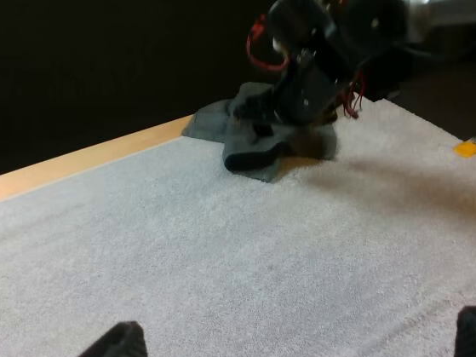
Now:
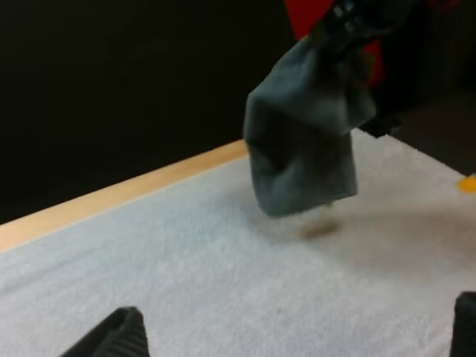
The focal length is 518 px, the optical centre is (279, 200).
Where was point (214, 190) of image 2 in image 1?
[206, 149]
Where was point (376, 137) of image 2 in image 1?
[373, 101]
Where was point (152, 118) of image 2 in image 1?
[144, 76]
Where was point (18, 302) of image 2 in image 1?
[4, 254]
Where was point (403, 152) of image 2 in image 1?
[400, 116]
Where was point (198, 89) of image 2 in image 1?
[192, 47]
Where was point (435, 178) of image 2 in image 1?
[432, 141]
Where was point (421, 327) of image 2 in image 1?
[415, 285]
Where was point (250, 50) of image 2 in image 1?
[246, 7]
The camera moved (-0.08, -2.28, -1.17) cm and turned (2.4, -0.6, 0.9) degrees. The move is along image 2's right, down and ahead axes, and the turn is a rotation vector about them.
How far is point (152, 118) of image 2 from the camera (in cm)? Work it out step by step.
Same point in image 1: (144, 76)
Lens distortion: small
Corrected for the turn = (144, 76) rotated by (-2.4, 0.6, -0.9) degrees = (149, 101)
Parallax in y = 101 - 118 = -17 px
Pixels from centre = 101 - 200 = -99 px
Depth = (focal length * move down - pixels from centre * move ahead) / parallax = (518 * (-2.28) - (-99) * (-1.17)) / (-17) = (-1181.04 - 115.83) / (-17) = -1296.87 / (-17) = 76.3 cm
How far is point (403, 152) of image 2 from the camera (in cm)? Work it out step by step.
Same point in image 1: (400, 116)
Lens distortion: small
Corrected for the turn = (400, 116) rotated by (-2.4, 0.6, -0.9) degrees = (404, 136)
Parallax in y = 136 - 152 = -16 px
Pixels from centre = 136 - 200 = -64 px
Depth = (focal length * move down - pixels from centre * move ahead) / parallax = (518 * (-2.28) - (-64) * (-1.17)) / (-16) = (-1181.04 - 74.88) / (-16) = -1255.92 / (-16) = 78.5 cm
